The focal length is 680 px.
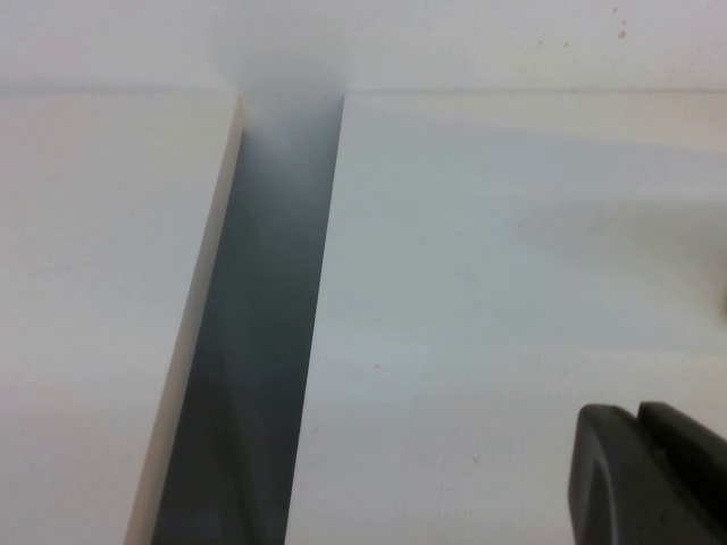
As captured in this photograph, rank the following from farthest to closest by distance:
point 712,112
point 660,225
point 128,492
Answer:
point 712,112
point 660,225
point 128,492

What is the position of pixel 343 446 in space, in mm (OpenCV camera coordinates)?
(-7, 76, 315)

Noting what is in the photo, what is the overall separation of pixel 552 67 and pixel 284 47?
22.8cm

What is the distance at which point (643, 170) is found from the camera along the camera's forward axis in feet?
1.622

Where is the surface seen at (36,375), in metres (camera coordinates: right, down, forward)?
(-0.168, 0.049, 0.360)

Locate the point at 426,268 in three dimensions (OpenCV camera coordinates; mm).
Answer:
(41, -8, 414)

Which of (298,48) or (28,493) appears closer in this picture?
(28,493)

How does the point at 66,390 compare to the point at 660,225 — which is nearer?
the point at 66,390

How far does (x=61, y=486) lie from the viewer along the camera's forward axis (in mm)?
308

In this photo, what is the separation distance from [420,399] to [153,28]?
421 mm

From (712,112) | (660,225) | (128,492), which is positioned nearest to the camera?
(128,492)

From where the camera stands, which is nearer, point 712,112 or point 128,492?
point 128,492

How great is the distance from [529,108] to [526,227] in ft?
0.562

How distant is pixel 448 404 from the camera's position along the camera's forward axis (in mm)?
333

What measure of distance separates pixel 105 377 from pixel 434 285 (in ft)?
0.615

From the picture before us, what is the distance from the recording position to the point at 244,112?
2.068 feet

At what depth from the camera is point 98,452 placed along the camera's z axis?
0.322 metres

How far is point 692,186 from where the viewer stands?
47.7 centimetres

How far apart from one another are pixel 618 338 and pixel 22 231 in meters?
0.380

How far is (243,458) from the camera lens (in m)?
0.859

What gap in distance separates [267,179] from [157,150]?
5.78 inches

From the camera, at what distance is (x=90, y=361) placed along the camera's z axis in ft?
1.205

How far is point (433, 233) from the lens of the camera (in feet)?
1.451
